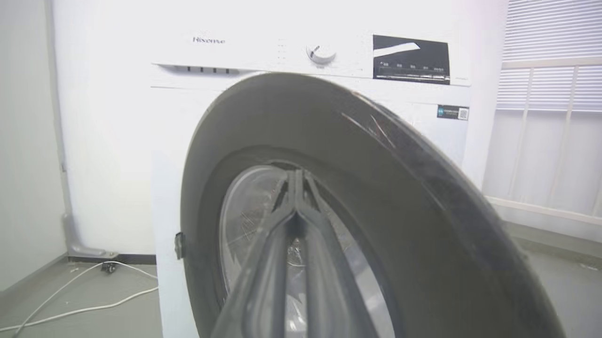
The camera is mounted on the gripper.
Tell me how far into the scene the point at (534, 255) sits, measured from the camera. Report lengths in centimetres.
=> 124.1 centimetres.
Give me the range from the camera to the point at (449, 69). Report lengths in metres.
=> 0.440 metres.
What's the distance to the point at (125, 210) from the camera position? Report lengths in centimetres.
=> 102.7 centimetres.
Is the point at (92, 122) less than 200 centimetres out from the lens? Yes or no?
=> Yes.
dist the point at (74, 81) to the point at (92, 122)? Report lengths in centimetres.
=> 17.2 centimetres.
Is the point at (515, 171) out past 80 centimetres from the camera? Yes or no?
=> Yes.
